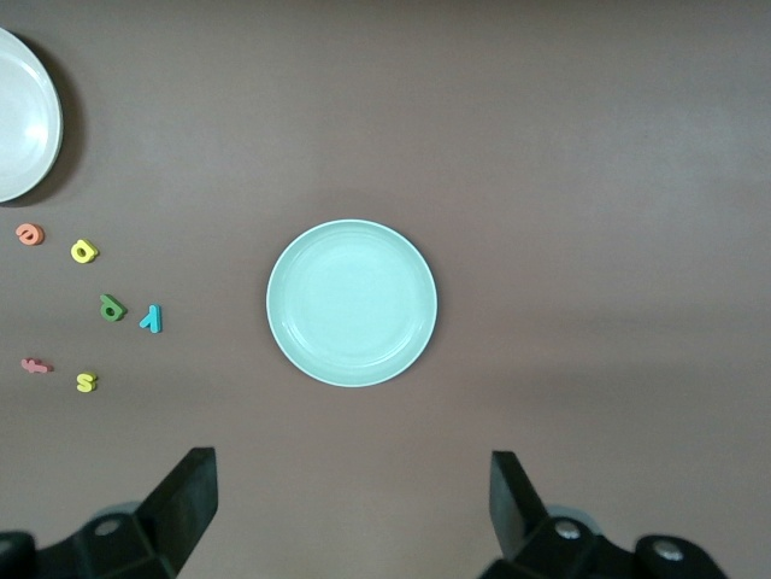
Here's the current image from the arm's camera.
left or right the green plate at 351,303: Left.
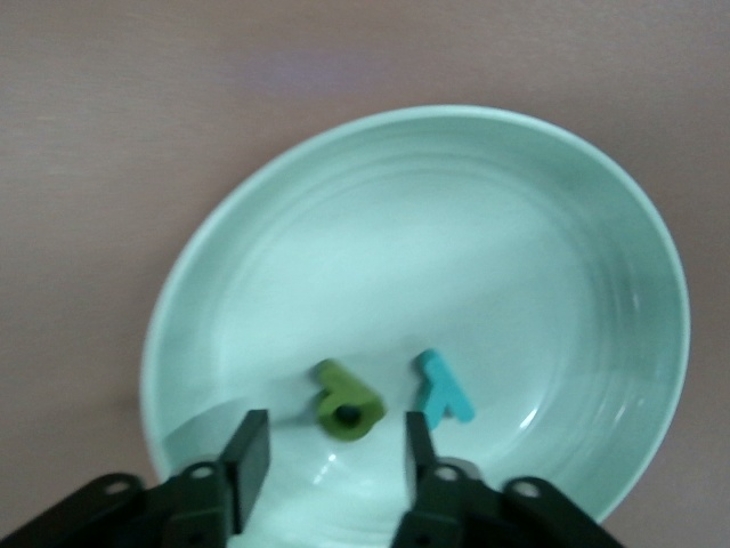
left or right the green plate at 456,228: Right.
